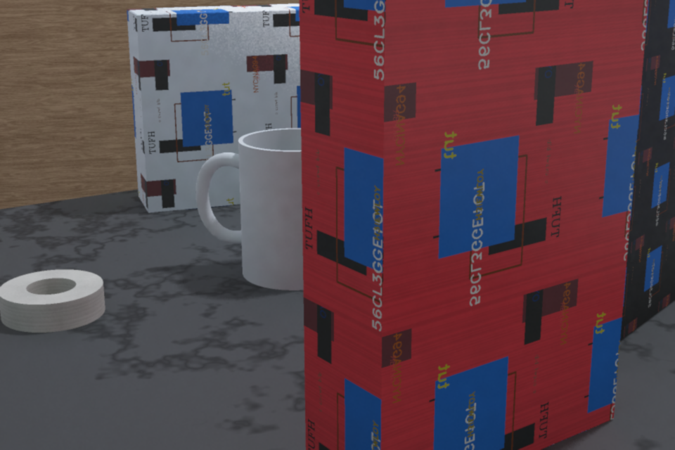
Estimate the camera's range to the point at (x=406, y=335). Somewhere near 42 cm.
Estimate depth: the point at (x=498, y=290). Close to 45 cm.
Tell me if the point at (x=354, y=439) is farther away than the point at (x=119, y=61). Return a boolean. False
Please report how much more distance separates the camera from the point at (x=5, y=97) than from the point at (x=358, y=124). 305 cm farther.
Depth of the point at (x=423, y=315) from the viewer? The camera is 43 cm from the point at (x=423, y=315).
